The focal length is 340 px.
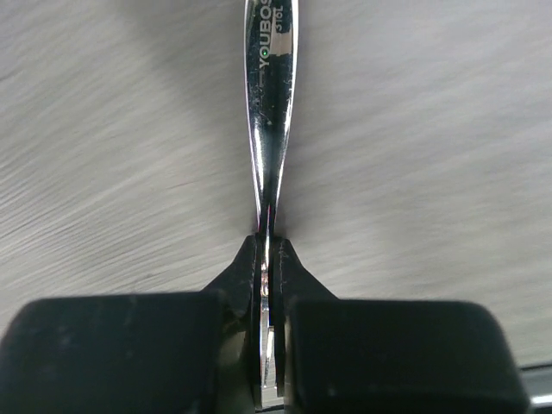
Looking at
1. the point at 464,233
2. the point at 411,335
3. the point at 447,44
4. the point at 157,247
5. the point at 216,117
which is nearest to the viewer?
the point at 411,335

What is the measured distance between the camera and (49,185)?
0.15 m

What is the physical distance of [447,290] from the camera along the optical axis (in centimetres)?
16.4

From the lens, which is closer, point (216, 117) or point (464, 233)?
point (216, 117)

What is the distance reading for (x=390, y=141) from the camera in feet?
0.40

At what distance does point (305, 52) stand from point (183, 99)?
45 mm

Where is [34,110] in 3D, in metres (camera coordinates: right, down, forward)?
(-0.092, -0.036, 0.126)

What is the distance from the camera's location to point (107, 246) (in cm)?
16.6

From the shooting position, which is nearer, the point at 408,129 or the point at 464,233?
the point at 408,129

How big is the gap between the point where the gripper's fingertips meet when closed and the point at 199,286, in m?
0.05

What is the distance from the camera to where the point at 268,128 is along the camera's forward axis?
10.7 cm

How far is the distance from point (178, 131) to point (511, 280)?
0.534 ft

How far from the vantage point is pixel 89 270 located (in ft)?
0.58

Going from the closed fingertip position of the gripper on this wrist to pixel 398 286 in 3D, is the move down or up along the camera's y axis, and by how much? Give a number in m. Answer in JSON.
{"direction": "down", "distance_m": 0.021}

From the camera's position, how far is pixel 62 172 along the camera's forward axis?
0.14 metres

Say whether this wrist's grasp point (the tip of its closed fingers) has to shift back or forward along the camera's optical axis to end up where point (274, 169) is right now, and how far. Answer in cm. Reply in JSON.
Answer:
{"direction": "back", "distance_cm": 3.5}

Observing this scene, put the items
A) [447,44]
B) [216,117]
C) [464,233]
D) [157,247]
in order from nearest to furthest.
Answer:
[447,44] < [216,117] < [464,233] < [157,247]

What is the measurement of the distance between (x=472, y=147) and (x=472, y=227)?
0.04 metres

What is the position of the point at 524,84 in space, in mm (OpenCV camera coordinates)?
(79, -39, 107)

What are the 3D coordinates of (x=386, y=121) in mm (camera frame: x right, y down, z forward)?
(38, -30, 117)

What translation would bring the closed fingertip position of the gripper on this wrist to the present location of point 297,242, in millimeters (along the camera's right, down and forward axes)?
(12, -1, 5)

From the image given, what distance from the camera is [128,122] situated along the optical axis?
0.413 ft

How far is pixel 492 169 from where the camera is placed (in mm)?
125

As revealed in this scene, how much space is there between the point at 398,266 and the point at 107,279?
0.495ft

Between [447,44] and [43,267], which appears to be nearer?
[447,44]

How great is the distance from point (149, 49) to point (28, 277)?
0.15m
